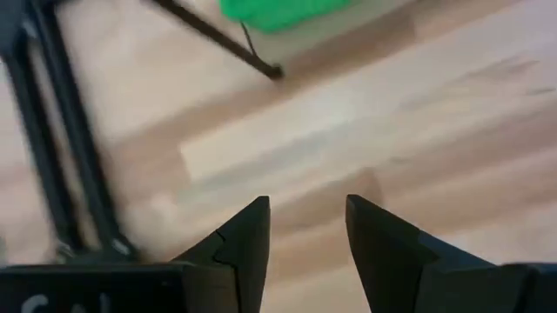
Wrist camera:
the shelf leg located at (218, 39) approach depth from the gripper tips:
0.107 meters
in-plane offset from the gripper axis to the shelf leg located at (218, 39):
Left: 0.053 meters; up: 0.067 meters
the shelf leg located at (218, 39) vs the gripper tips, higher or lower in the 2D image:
Higher
